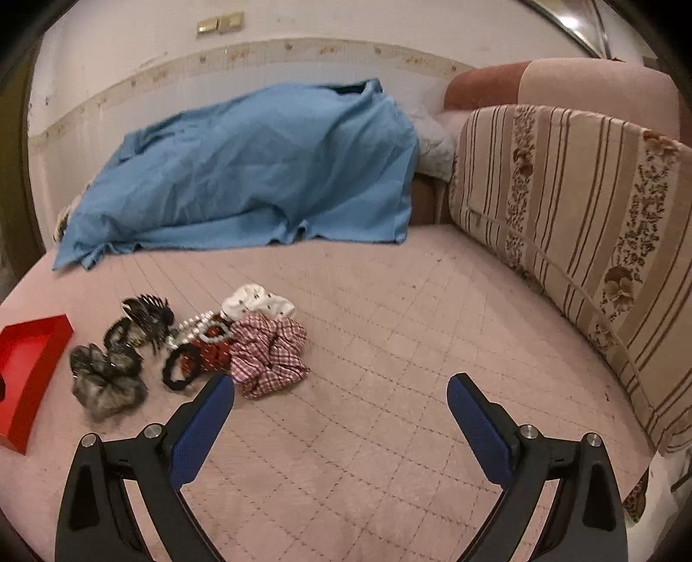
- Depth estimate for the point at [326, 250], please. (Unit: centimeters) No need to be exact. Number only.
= 49
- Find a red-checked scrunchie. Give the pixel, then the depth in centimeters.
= [268, 352], 24 centimeters
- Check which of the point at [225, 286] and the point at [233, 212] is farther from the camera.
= point at [233, 212]
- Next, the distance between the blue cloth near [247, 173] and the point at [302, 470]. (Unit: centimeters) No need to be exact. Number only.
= 53
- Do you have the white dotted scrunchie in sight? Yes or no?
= yes
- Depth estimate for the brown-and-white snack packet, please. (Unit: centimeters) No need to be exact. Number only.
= no brown-and-white snack packet in this image
